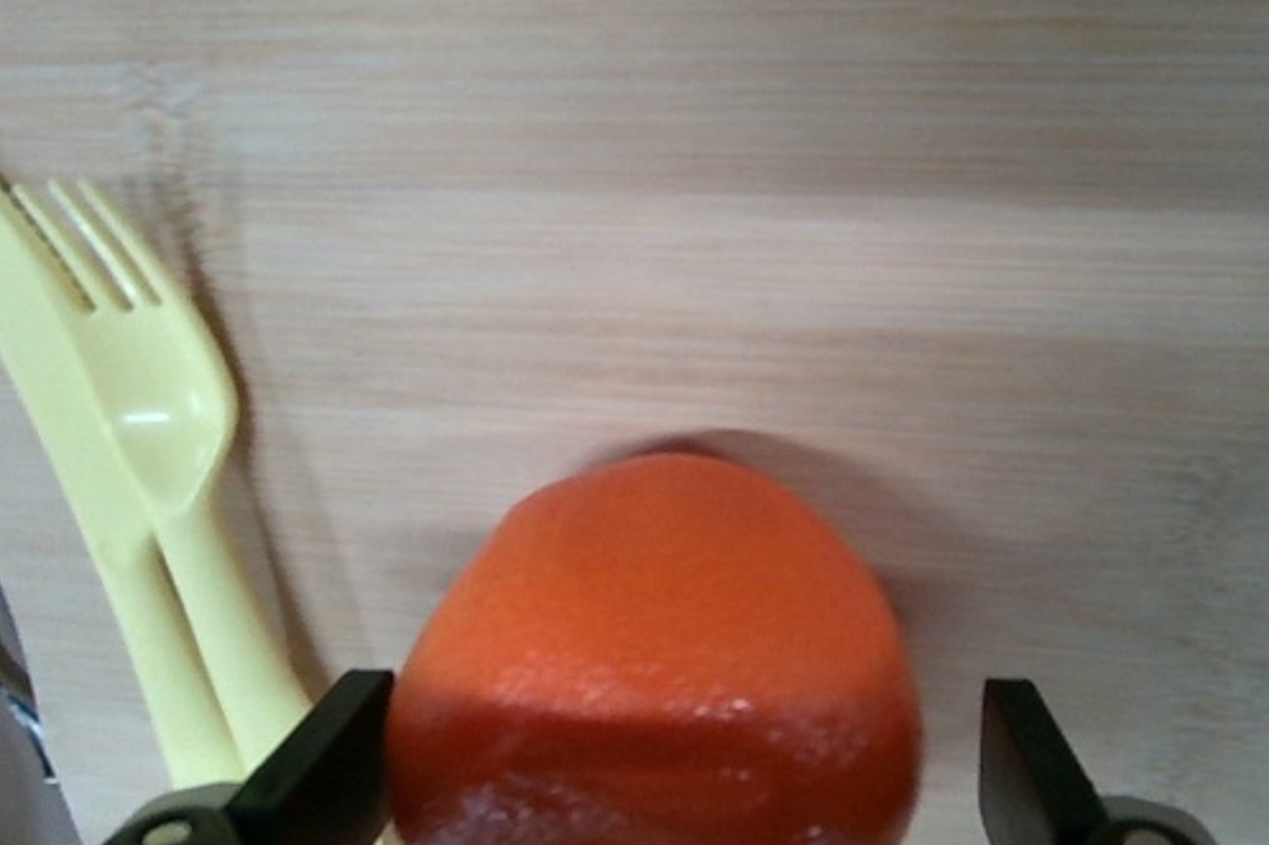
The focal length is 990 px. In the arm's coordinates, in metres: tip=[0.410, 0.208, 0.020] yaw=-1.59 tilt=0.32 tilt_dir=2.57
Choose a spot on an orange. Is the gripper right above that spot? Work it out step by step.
Orange: at (657, 716)
Going straight down, the gripper lands at: (708, 679)
Gap right in the picture ≈ 0.005 m, after correcting for the viewing angle (in raw pixels, the point is left of the landing spot)
Gap up in the picture ≈ 0.034 m, after correcting for the viewing angle (in raw pixels, the point is below the landing spot)
Picture right, in the arm's axes = (cos(yaw), sin(yaw)) = (cos(-1.59), sin(-1.59)) = (-0.019, -1.000)
Picture up, in the arm's axes = (-sin(yaw), cos(yaw)) = (1.000, -0.019)
Move = gap right × picture right + gap up × picture up = 0.005 × (-0.019, -1.000) + 0.034 × (1.000, -0.019) = (0.034, -0.006) m
New position = tip + move = (0.410, 0.208) + (0.034, -0.006) = (0.444, 0.202) m
Length of the move = √(0.034² + (-0.006)²) = 0.035 m
Lined up (within 0.02 m)? 0.035 ≥ 0.02, so no
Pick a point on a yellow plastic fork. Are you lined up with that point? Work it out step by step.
Yellow plastic fork: at (146, 476)
Going straight down, the gripper lands at: (708, 679)
Gap right in the picture ≈ -0.095 m
Gap up in the picture ≈ 0.039 m
Picture right, in the arm's axes = (cos(yaw), sin(yaw)) = (cos(-1.59), sin(-1.59)) = (-0.019, -1.000)
Picture up, in the arm's axes = (-sin(yaw), cos(yaw)) = (1.000, -0.019)
Move = gap right × picture right + gap up × picture up = -0.095 × (-0.019, -1.000) + 0.039 × (1.000, -0.019) = (0.041, 0.094) m
New position = tip + move = (0.410, 0.208) + (0.041, 0.094) = (0.451, 0.302) m
Length of the move = √(0.041² + 0.094²) = 0.103 m
Lined up (within 0.02 m)? 0.103 ≥ 0.02, so no
